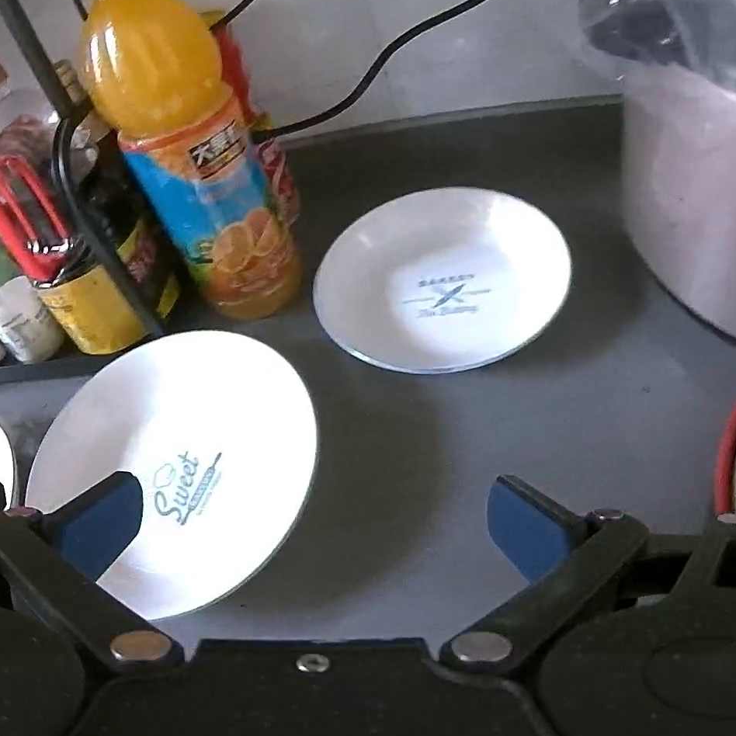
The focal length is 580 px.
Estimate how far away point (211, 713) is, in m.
0.05
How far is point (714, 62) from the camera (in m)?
0.18
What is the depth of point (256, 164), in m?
0.38
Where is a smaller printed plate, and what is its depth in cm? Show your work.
Position in the image: (441, 286)
Edge pixels: (314, 291), (572, 270)
Span in the image = sqrt((572 - 314)^2 + (291 - 270)^2) = 259 px
Physical span ≈ 18.1 cm
Depth = focal length * physical span / span in the image = 580 * 18.1 / 259 = 40.5 cm
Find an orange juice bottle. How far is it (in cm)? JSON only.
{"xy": [181, 154], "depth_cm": 33.6}
